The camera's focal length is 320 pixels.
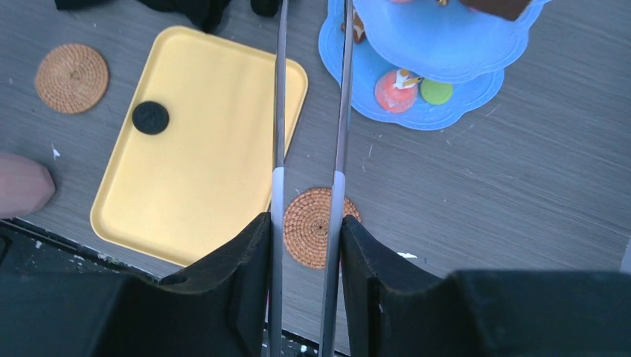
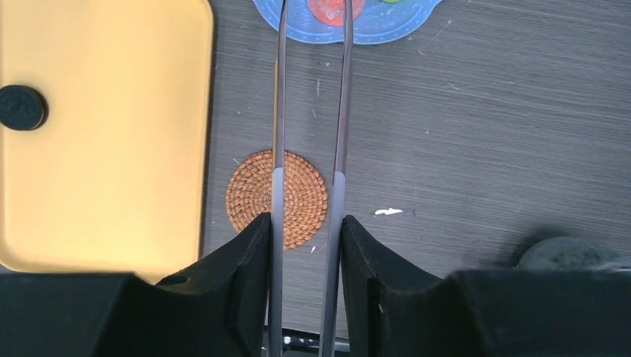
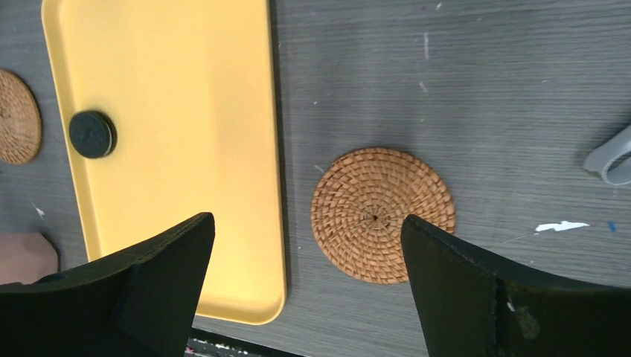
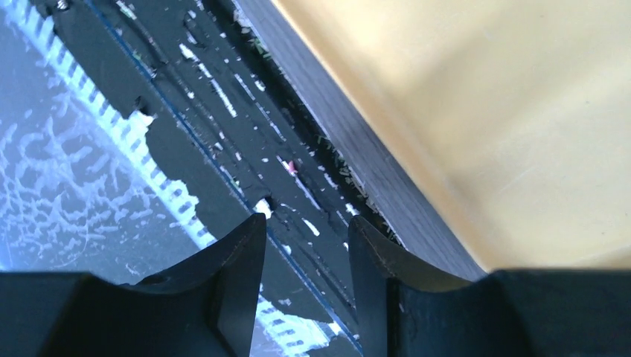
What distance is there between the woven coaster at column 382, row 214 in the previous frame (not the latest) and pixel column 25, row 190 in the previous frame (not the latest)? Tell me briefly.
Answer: ~0.398 m
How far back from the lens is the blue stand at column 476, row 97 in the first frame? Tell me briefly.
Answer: Roughly 0.433 m.
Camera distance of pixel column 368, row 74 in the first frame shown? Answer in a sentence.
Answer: The camera is 0.445 m from pixel column 368, row 74 in the first frame shown.
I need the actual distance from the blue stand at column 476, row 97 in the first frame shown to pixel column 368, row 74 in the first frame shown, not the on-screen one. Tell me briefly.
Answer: About 0.150 m.
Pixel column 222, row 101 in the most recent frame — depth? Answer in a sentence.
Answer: Its depth is about 0.185 m.
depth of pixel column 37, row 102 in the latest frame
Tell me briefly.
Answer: Close to 0.245 m.
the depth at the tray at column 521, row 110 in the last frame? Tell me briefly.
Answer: Depth: 0.130 m.
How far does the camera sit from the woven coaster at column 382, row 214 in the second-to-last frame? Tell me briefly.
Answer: 0.241 m from the camera.
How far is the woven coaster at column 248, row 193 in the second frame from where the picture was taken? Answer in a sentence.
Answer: I'd say 0.337 m.
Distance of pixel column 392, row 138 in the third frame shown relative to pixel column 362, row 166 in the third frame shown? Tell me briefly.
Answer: About 0.029 m.
